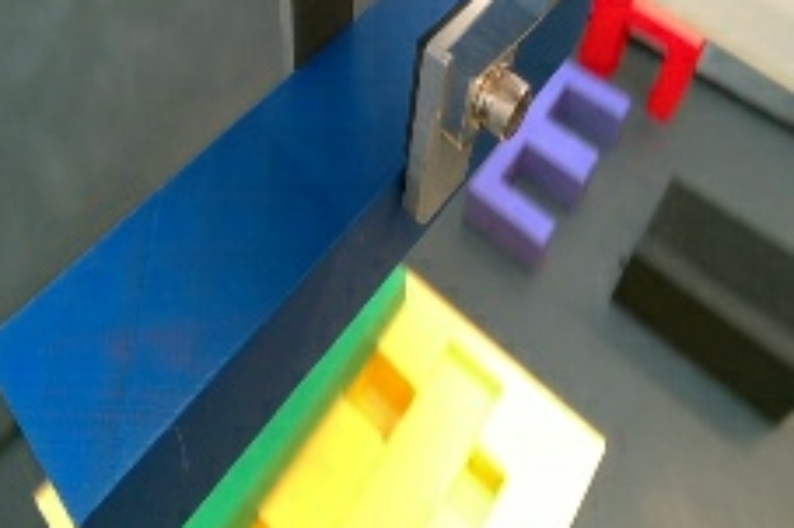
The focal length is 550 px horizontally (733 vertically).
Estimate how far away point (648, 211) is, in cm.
45.5
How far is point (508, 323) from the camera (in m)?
0.41
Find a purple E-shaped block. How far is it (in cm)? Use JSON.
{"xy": [557, 148], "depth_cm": 45.1}
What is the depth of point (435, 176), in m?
0.14
